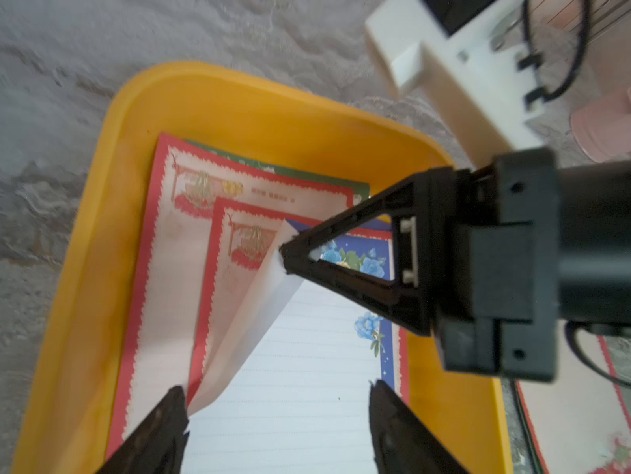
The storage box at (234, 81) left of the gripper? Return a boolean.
True
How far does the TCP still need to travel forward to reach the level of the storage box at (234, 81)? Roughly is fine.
12 centimetres
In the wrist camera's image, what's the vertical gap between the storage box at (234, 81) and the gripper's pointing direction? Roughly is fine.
Up 10 centimetres
